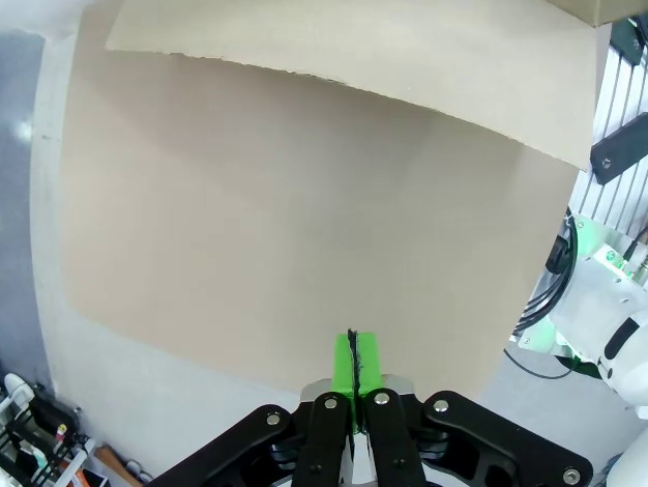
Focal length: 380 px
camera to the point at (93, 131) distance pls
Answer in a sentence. The point at (93, 131) lies at roughly 0.375 meters from the camera.
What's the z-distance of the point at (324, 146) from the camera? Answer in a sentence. The point at (324, 146) sits 0.359 meters from the camera.
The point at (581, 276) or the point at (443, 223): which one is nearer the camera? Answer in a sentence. Looking at the point at (581, 276) and the point at (443, 223), what sits nearer the lens is the point at (443, 223).
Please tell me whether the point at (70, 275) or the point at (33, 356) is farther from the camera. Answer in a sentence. Of the point at (70, 275) and the point at (33, 356), the more remote from the camera is the point at (33, 356).
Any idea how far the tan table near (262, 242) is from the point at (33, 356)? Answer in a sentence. The direct distance between the tan table near (262, 242) and the point at (33, 356) works out to 2.364 meters.
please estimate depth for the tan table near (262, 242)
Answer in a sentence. The camera sees the tan table near (262, 242) at a depth of 0.398 meters.
